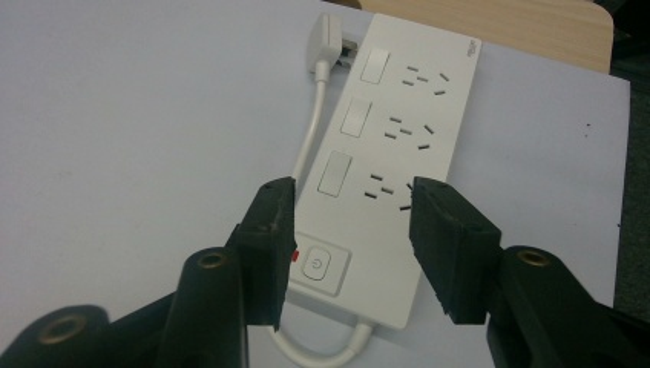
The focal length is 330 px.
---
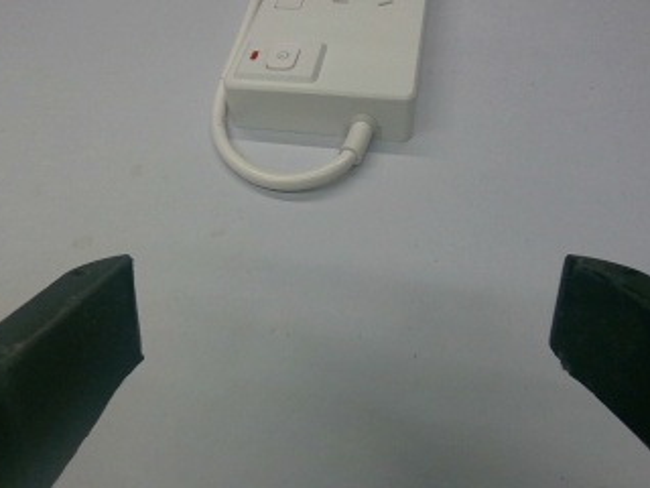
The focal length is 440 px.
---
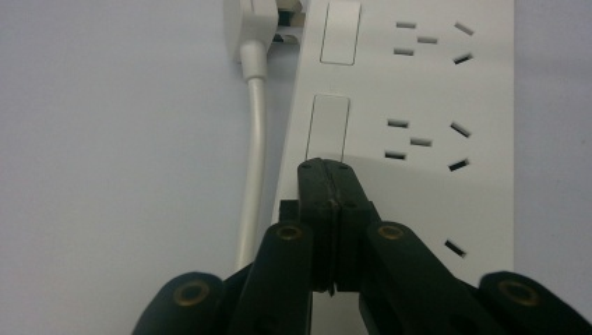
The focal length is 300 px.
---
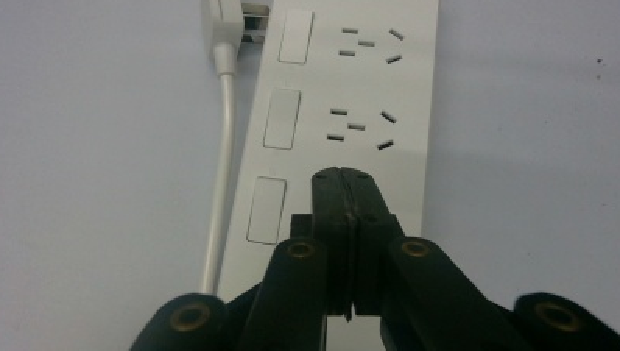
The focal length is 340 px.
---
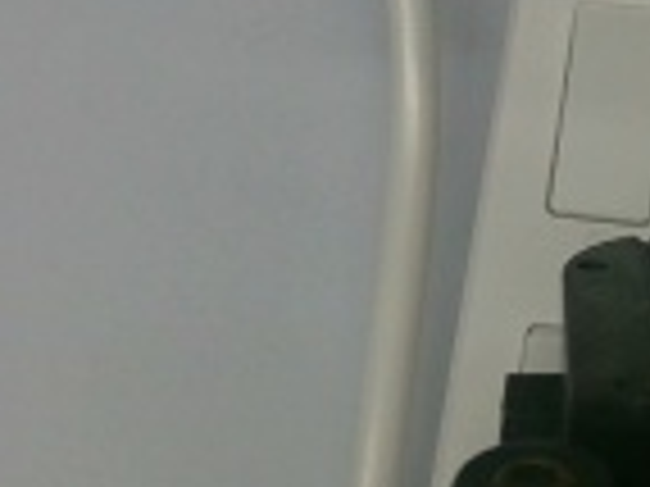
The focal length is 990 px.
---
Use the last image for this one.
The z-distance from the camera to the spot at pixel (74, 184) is 17.5 centimeters.
